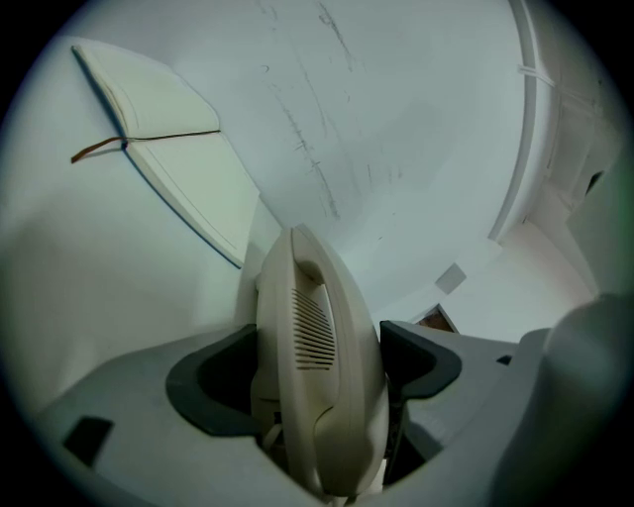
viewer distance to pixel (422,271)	0.813 metres.
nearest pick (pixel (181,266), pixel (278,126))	Pixel (181,266).
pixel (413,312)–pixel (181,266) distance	1.315 metres.
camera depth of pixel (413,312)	0.999 metres.
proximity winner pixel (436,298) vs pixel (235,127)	Pixel (235,127).
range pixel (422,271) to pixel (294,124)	0.970 metres.
